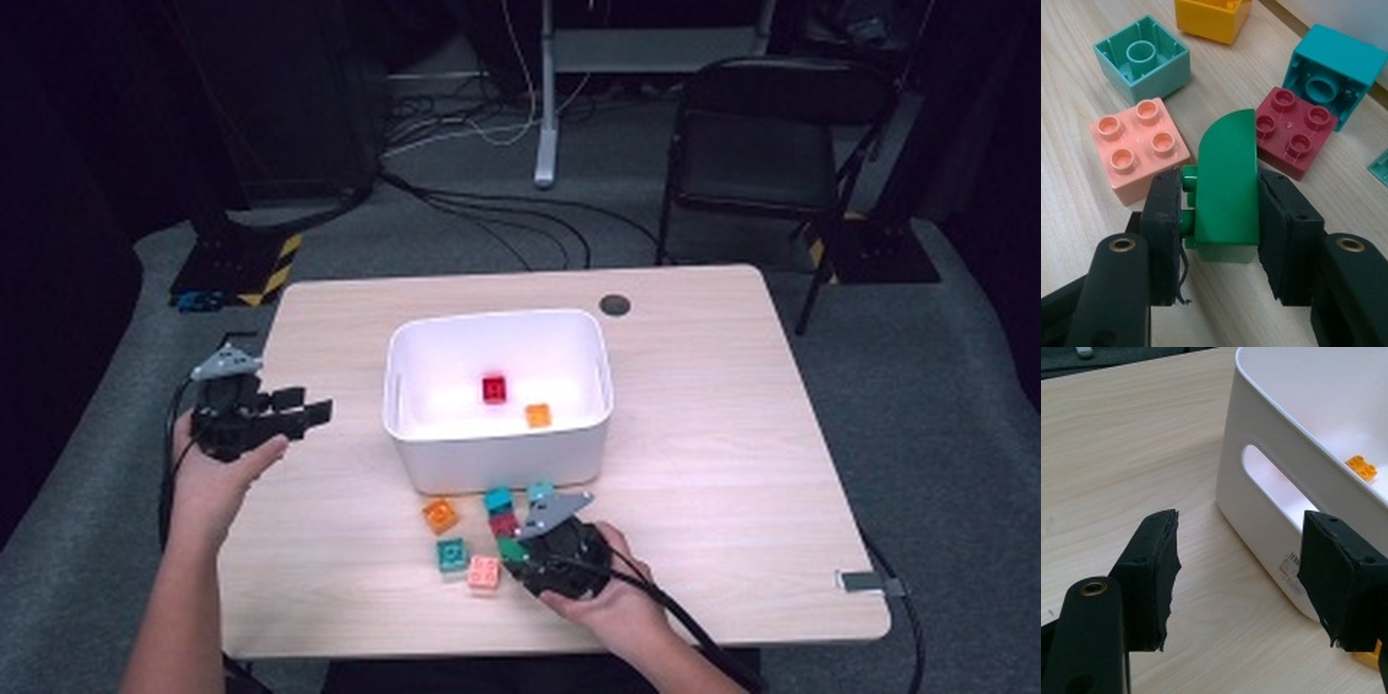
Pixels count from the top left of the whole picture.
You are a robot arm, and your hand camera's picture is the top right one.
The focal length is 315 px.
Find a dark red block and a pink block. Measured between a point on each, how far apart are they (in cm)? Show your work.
Dark red block: pixel (1294, 131), depth ≈ 13.1 cm
Pink block: pixel (1137, 148), depth ≈ 12.0 cm
Offset across the image ≈ 6.5 cm
Depth offset = 13.1 − 12.0 = 1.1 cm
Distance = √(offset across the image² + depth offset²) = √(6.5² + 1.1²) = 6.6 cm
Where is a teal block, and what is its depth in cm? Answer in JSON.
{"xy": [1336, 68], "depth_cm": 11.7}
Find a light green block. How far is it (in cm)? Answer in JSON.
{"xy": [1142, 59], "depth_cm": 14.6}
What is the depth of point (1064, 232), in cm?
12.7
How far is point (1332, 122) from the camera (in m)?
0.132
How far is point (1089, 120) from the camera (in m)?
0.150
